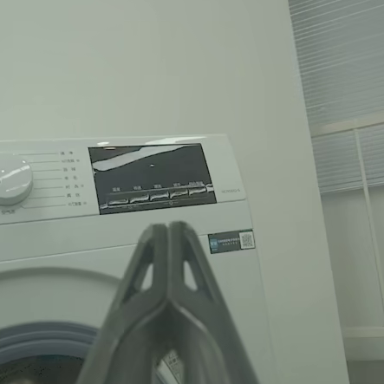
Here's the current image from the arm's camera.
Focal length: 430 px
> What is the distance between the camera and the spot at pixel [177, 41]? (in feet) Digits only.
4.0
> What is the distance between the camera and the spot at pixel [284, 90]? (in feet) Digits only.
4.5
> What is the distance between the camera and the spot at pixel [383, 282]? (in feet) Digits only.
6.2
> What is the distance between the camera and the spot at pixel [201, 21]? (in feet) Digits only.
4.2
